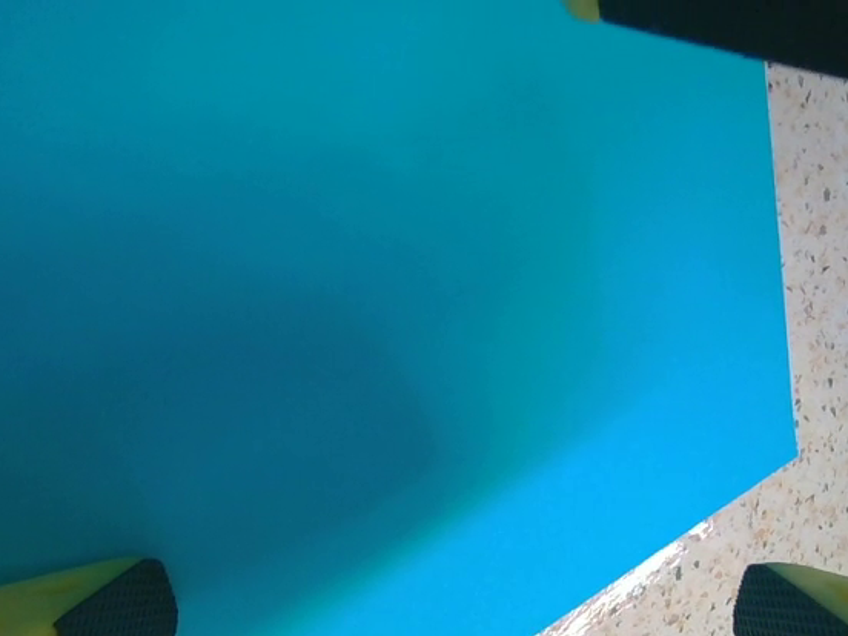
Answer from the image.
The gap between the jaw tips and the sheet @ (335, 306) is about 5 centimetres.
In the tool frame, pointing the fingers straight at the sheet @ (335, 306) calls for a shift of 2 centimetres to the left and 4 centimetres up.
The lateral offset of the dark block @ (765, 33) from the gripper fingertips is 3 centimetres to the right.
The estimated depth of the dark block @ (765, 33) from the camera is 6 centimetres.
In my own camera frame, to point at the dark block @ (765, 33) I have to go up.
